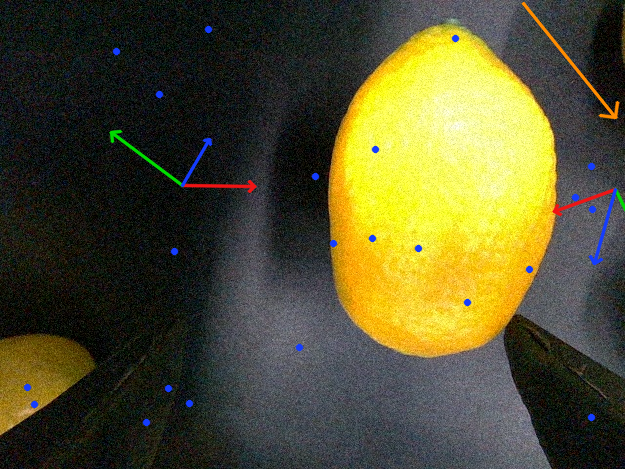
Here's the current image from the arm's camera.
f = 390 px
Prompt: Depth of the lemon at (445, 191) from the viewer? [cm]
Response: 8.0

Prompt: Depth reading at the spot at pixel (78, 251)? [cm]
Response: 17.3

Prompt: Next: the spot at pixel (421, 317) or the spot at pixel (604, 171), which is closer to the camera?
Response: spot at pixel (421, 317)

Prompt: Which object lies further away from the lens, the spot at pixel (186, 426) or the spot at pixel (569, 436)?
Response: spot at pixel (186, 426)

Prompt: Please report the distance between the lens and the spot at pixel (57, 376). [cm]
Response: 14.1

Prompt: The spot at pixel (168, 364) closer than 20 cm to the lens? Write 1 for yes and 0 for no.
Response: 1

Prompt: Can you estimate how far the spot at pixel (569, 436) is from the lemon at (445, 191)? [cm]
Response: 5.5

